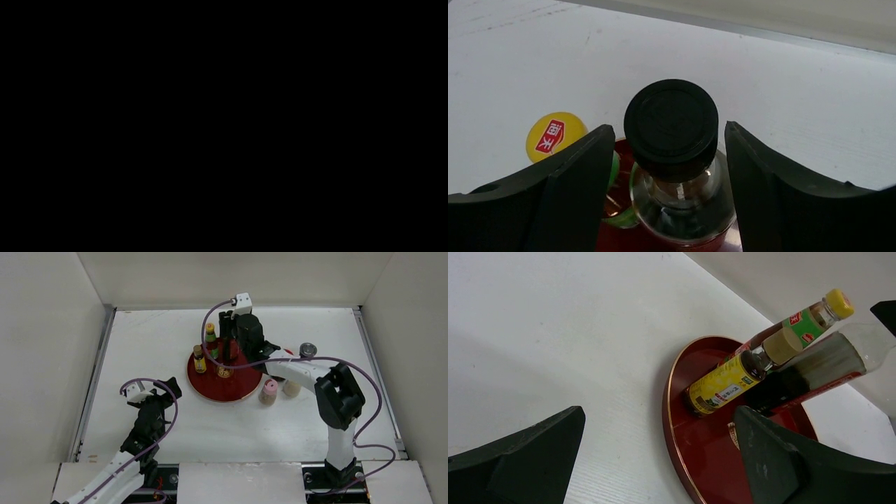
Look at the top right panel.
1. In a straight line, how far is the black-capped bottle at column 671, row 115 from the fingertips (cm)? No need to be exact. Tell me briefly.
Approximately 4 cm.
